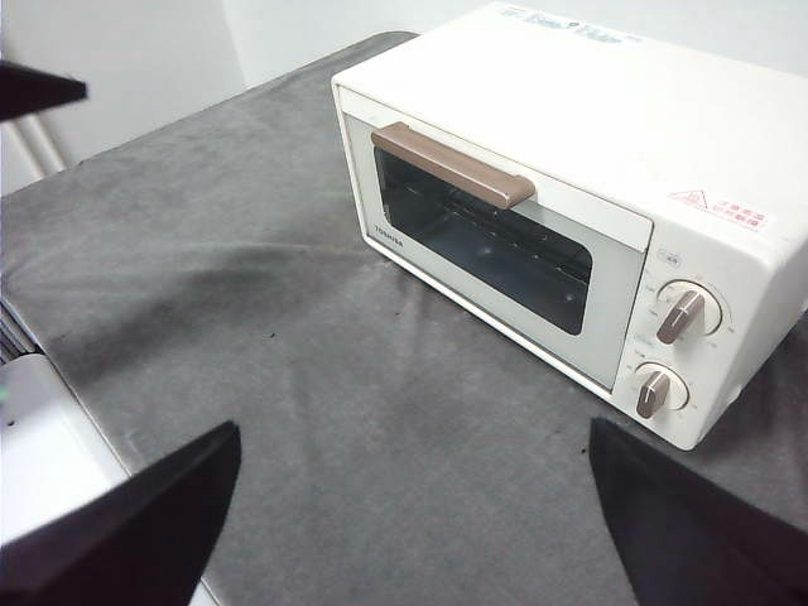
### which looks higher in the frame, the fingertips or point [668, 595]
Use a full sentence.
The fingertips are higher in the frame.

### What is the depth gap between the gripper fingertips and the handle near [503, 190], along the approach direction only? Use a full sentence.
Projected onto the approach axis, the distance from the fingertips to the handle near [503, 190] comes to 0.253 m.

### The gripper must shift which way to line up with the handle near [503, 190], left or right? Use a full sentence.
To center on the handle near [503, 190], the arm must translate right.

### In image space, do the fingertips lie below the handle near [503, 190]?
Yes.

